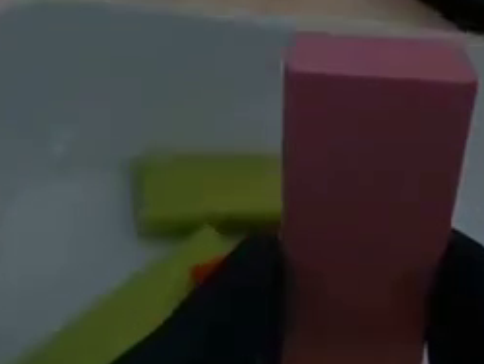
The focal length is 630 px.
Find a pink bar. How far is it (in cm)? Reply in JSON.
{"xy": [368, 225], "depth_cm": 8.9}
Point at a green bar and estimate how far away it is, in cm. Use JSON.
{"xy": [204, 188], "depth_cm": 21.0}
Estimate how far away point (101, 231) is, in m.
0.21
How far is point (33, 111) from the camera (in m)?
0.17
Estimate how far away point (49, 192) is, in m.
0.21
